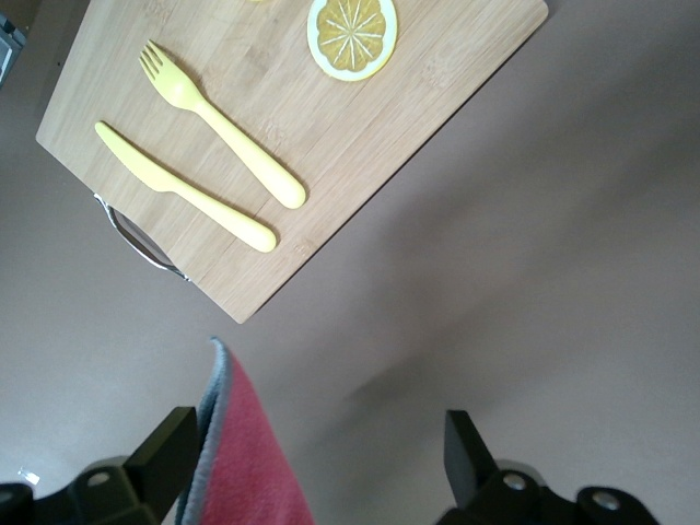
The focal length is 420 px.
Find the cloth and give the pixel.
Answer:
(245,466)

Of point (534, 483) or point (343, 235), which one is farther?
point (343, 235)

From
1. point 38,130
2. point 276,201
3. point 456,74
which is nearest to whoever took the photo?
point 456,74

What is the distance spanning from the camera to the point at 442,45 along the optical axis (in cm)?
26.1

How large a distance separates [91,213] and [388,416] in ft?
1.100

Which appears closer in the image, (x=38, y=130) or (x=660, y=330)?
(x=660, y=330)

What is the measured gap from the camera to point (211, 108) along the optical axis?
1.017 ft

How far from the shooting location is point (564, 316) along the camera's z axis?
0.320 metres

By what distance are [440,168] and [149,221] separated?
0.250m

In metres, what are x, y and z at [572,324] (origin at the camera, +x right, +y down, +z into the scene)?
(0.168, 0.046, 0.321)

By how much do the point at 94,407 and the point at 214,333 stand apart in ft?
0.735

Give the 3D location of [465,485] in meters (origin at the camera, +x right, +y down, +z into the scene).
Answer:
(0.032, 0.064, 0.121)

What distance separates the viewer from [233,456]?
171mm

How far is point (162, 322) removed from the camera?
0.421 meters

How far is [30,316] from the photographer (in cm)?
46.6

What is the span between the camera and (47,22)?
1.087 ft

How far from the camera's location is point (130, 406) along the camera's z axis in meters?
0.485

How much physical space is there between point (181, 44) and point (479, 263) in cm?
26.9
